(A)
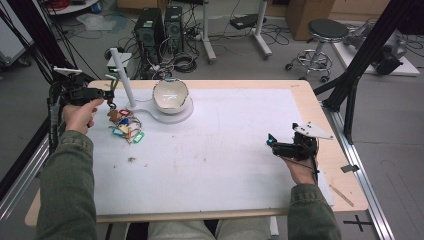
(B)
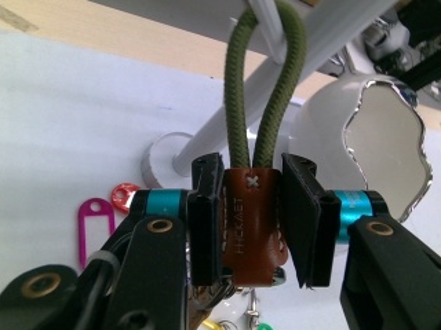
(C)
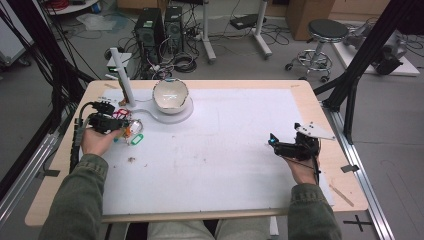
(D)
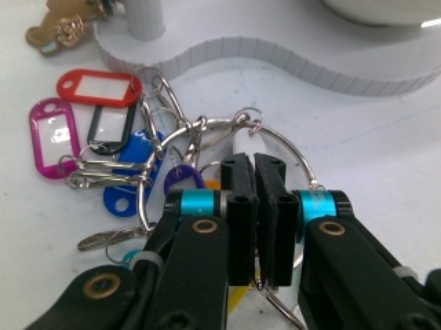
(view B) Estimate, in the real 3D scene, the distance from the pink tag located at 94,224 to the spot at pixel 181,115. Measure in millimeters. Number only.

121

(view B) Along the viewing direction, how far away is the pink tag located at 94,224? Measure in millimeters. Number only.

189

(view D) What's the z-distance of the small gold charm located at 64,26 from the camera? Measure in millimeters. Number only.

170

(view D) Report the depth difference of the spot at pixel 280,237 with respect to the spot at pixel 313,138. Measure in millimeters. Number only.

-89

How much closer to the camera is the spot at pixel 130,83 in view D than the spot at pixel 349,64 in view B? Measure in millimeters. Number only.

1821

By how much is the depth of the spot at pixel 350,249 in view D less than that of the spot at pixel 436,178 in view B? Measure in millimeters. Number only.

425

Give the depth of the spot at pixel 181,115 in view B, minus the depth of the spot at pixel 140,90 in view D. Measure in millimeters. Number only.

101

